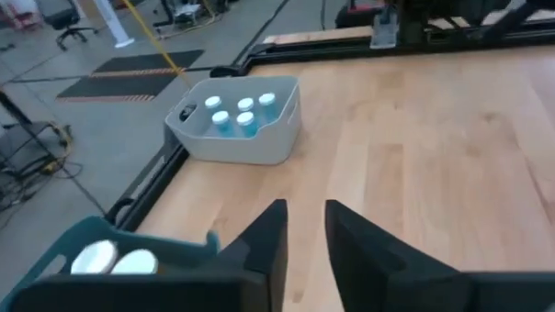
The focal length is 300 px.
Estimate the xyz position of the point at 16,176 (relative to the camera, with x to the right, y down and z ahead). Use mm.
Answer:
(-1832, 146, 2083)

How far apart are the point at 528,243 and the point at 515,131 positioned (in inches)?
7.05

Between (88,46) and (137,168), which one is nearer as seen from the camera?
(137,168)

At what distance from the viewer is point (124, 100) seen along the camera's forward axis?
109.18 inches

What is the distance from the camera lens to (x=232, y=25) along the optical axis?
371.7 centimetres

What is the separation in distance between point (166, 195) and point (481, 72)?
1.857 ft

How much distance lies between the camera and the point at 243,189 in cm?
43.0

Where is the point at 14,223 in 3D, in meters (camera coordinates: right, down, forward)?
(-1.599, 0.411, 1.793)

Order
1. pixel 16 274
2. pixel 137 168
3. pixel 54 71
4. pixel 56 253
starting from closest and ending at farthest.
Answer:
pixel 56 253 → pixel 16 274 → pixel 137 168 → pixel 54 71

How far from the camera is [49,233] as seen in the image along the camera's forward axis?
1.663m

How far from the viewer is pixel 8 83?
3898 millimetres

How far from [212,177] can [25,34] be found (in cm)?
645.4

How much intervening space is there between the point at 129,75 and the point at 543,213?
3.603 m

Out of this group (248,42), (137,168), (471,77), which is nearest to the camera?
(471,77)

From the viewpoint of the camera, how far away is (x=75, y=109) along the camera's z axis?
288.3 cm

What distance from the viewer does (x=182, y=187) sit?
1.514 feet

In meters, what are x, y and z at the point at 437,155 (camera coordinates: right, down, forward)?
(0.215, 0.000, 0.396)

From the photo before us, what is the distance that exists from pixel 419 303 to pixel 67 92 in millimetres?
4048

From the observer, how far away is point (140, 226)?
1.380ft

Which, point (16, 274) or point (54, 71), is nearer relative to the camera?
point (16, 274)

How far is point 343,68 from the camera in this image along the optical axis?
629mm

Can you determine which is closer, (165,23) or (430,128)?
(430,128)

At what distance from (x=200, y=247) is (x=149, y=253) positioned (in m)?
0.050
